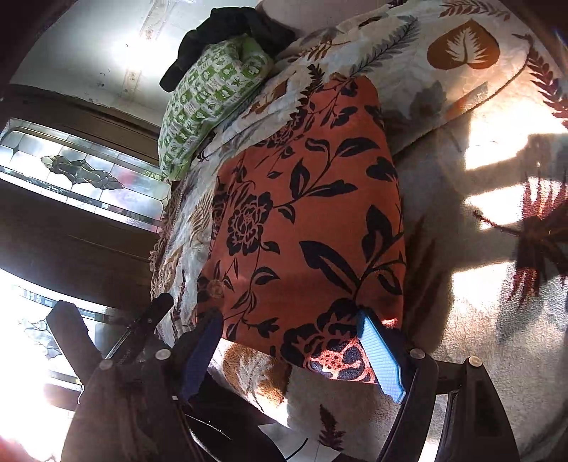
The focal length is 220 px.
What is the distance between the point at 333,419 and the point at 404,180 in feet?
0.702

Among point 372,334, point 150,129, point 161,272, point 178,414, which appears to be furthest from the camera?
point 150,129

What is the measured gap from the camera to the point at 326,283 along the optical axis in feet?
0.457

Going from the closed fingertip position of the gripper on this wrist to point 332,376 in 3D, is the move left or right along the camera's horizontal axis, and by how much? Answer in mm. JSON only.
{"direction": "right", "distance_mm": 26}

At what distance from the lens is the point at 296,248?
0.518 feet

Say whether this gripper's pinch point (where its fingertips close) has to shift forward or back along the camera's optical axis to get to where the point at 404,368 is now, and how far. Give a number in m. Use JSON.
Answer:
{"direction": "back", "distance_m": 0.063}

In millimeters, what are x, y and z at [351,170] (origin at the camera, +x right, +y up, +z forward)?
(45, 56, 141)

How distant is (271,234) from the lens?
18.6 cm

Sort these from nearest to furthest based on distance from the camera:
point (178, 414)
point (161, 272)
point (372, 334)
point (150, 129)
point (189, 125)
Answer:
point (178, 414)
point (372, 334)
point (189, 125)
point (161, 272)
point (150, 129)

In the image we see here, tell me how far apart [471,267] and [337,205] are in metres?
0.105

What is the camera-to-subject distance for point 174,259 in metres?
0.507

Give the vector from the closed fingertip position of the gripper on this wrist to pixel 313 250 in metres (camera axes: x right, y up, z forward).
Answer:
(0.016, 0.036, 0.018)

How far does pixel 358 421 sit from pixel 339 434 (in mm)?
27

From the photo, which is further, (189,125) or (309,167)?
(189,125)

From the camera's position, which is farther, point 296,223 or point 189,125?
point 189,125

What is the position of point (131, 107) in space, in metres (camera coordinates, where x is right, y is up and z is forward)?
(-0.888, 0.813, 0.799)

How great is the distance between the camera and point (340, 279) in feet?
0.438

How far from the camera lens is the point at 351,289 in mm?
129

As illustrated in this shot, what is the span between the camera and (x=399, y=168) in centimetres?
16.6

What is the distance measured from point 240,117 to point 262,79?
113 millimetres

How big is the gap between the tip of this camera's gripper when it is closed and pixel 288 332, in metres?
0.028

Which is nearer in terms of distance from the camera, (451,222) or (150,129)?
(451,222)

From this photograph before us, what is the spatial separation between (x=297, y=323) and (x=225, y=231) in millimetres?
152

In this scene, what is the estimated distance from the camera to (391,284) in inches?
4.60

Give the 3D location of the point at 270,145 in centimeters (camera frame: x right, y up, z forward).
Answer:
(-2.2, 13.4, 25.5)

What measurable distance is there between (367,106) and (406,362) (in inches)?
7.34

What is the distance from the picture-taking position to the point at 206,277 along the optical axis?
10.09 inches
